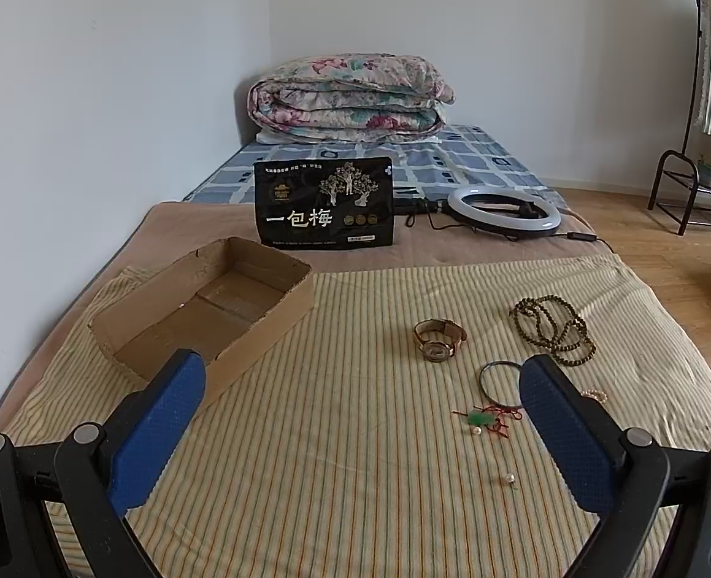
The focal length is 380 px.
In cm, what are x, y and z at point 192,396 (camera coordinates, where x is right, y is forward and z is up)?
(-4.8, 10.3, -3.3)

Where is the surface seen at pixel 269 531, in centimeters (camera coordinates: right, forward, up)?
(-7.2, 26.6, -20.6)

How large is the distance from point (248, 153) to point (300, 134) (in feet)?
0.67

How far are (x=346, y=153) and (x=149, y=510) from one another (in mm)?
1142

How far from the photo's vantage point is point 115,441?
0.223 feet

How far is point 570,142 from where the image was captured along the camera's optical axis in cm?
169.5

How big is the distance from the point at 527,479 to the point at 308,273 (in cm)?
34.0

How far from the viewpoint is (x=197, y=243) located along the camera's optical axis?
0.65 m

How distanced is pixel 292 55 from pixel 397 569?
6.083ft

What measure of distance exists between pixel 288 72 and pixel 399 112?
425 millimetres

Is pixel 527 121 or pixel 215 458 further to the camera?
pixel 527 121

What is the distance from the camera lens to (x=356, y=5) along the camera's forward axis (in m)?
1.36

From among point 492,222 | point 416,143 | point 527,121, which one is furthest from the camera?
point 527,121

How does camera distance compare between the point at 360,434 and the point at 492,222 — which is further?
the point at 492,222

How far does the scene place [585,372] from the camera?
1.295 ft

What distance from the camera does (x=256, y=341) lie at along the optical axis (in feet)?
1.33

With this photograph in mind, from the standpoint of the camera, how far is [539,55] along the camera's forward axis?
56.68 inches

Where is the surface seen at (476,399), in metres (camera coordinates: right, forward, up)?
(0.129, 0.383, -0.121)

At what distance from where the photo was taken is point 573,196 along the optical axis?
175.0cm

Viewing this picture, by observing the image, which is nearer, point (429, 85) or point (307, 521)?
point (307, 521)

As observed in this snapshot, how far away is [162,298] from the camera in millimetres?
463

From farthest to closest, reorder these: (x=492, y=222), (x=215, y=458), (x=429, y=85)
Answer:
(x=429, y=85) > (x=492, y=222) > (x=215, y=458)

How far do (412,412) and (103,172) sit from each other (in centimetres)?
64.1
